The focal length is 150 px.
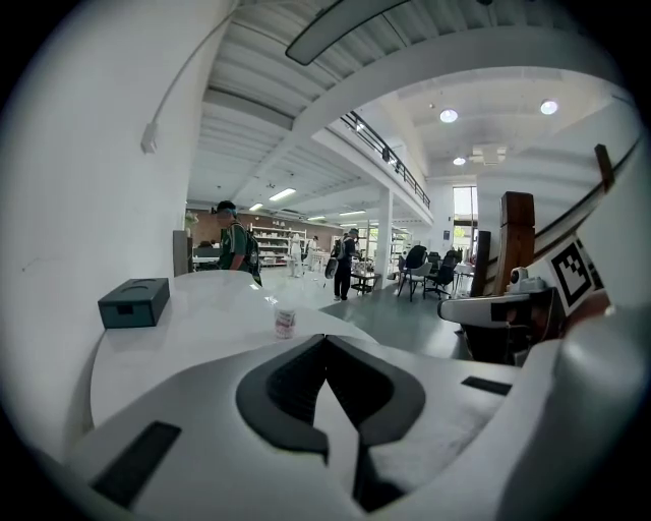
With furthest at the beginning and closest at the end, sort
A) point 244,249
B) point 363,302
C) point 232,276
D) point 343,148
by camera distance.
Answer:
point 363,302, point 343,148, point 244,249, point 232,276

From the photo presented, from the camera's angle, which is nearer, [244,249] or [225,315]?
[225,315]

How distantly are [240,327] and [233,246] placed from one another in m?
1.327

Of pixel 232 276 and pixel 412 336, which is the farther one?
pixel 412 336

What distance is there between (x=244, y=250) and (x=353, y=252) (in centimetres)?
206.3

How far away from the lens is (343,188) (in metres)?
3.816

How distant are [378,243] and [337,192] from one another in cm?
195.4

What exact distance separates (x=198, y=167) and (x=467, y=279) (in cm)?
734.0

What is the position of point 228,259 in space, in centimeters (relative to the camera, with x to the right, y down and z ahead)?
(-102.6, -0.3, 149.2)

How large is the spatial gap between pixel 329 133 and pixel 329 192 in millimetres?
2262

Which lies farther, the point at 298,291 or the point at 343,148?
the point at 298,291

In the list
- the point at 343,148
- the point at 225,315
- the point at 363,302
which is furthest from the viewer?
the point at 363,302

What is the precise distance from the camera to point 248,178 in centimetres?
327.1

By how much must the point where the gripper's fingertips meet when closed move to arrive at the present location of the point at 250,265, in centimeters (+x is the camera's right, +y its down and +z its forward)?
(-86.9, 0.3, 159.1)

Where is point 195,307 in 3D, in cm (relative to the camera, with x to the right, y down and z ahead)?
(-39.8, 14.8, 38.4)

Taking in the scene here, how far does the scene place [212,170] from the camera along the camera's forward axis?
2703mm

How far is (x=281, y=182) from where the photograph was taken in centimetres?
377.4

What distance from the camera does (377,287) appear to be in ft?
11.978

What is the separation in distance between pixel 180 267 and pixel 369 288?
340.6 cm

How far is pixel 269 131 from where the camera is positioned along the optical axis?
71.08 inches

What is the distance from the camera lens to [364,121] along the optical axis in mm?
2594

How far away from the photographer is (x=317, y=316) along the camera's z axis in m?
0.450

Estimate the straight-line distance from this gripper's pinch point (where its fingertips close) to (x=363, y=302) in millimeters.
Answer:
2913

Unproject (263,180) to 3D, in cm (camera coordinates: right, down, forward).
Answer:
(-154.3, -204.9, 353.8)

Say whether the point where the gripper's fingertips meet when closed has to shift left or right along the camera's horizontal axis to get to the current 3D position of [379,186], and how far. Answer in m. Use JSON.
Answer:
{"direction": "right", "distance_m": 1.267}

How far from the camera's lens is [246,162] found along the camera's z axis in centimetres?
263.5

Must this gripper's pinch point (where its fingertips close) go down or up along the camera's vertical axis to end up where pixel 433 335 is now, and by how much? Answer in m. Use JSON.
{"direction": "down", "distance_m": 0.900}
